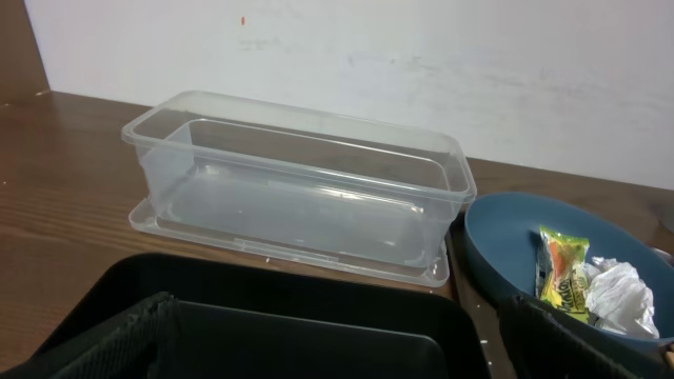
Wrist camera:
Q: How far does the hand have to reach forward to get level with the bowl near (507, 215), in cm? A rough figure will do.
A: 28 cm
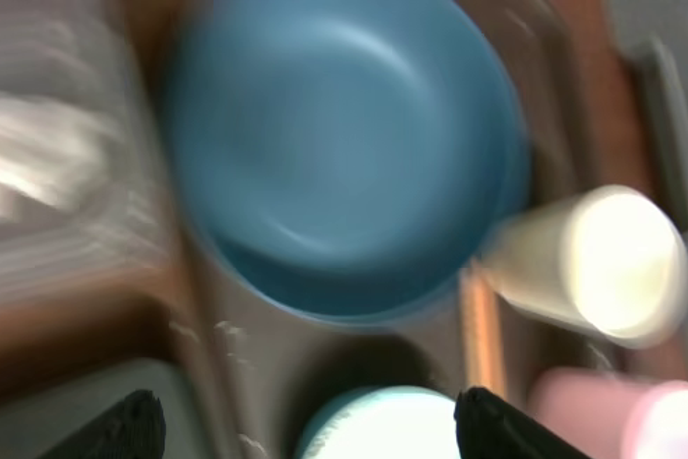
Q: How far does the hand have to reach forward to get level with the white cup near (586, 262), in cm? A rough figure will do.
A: 14 cm
